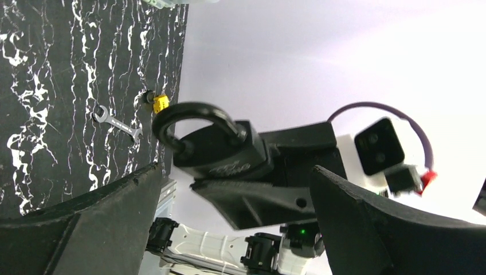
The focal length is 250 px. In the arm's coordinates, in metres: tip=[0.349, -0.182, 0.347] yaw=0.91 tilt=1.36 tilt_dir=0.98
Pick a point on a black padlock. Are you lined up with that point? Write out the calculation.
Black padlock: at (226, 155)
Spot straight below the gripper: (228, 168)
Offset right in the picture ≈ 0.001 m
Offset up in the picture ≈ 0.011 m
Picture right, in the arm's axes = (cos(yaw), sin(yaw)) = (cos(0.91), sin(0.91)) = (0.614, 0.790)
Picture up, in the arm's axes = (-sin(yaw), cos(yaw)) = (-0.790, 0.614)
Move = offset right * picture right + offset up * picture up = 0.001 * (0.614, 0.790) + 0.011 * (-0.790, 0.614) = (-0.008, 0.008) m
Target = tip + move = (0.349, -0.182) + (-0.008, 0.008) = (0.341, -0.174) m
Distance to move = sqrt((-0.008)^2 + 0.008^2) = 0.011 m
Lined up (within 0.02 m)? 0.011 < 0.02, so yes
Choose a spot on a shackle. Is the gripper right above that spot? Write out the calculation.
Shackle: at (191, 112)
Spot straight below the gripper: (228, 168)
Offset right in the picture ≈ -0.003 m
Offset up in the picture ≈ 0.043 m
Picture right, in the arm's axes = (cos(yaw), sin(yaw)) = (cos(0.91), sin(0.91)) = (0.614, 0.790)
Picture up, in the arm's axes = (-sin(yaw), cos(yaw)) = (-0.790, 0.614)
Move = offset right * picture right + offset up * picture up = -0.003 * (0.614, 0.790) + 0.043 * (-0.790, 0.614) = (-0.036, 0.024) m
Target = tip + move = (0.349, -0.182) + (-0.036, 0.024) = (0.313, -0.158) m
Distance to move = sqrt((-0.036)^2 + 0.024^2) = 0.043 m
Lined up (within 0.02 m)? 0.043 >= 0.02, so no
